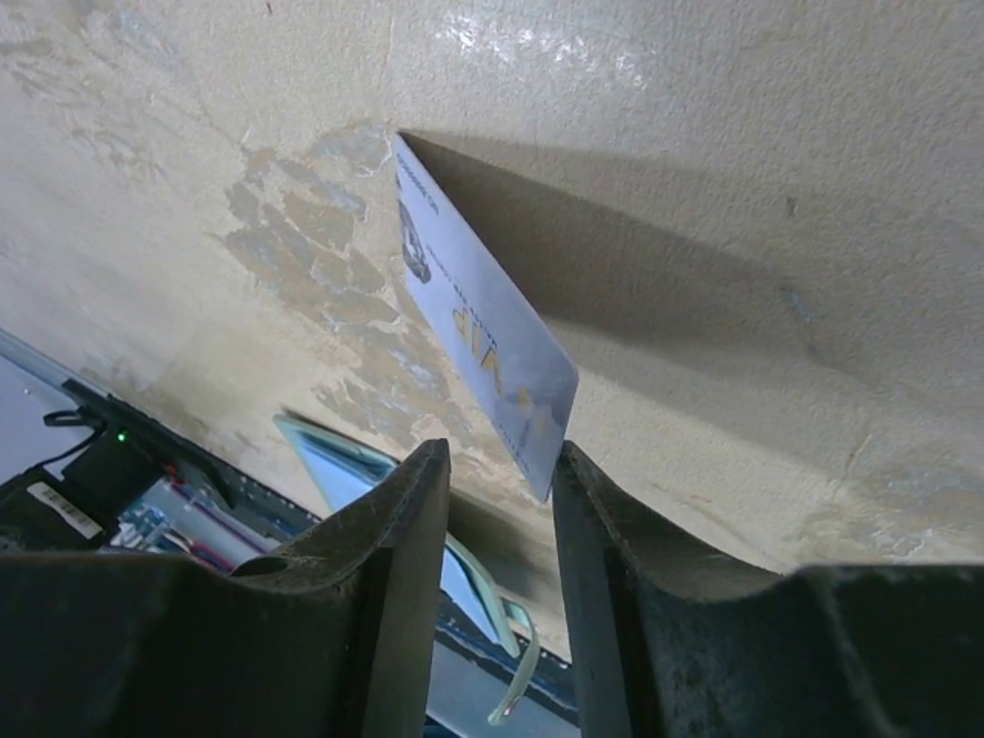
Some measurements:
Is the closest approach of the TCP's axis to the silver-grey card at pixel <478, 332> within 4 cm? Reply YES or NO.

YES

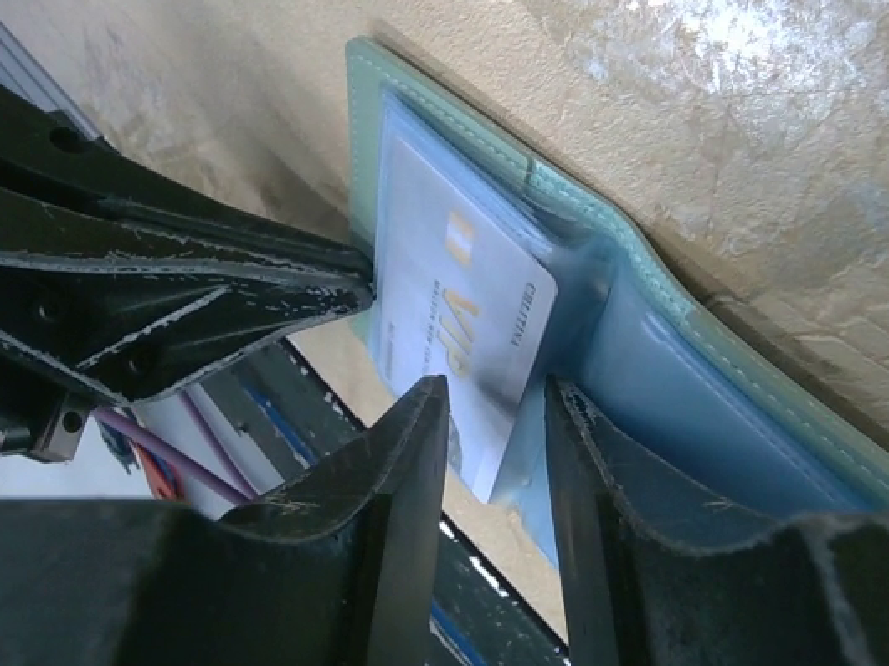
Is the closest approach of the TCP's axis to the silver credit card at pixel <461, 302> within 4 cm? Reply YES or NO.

YES

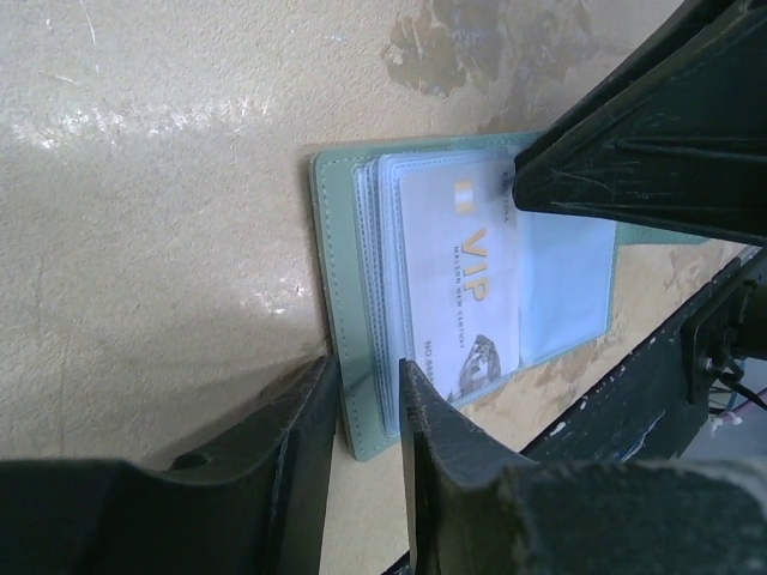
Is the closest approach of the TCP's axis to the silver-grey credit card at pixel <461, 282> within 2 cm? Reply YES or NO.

NO

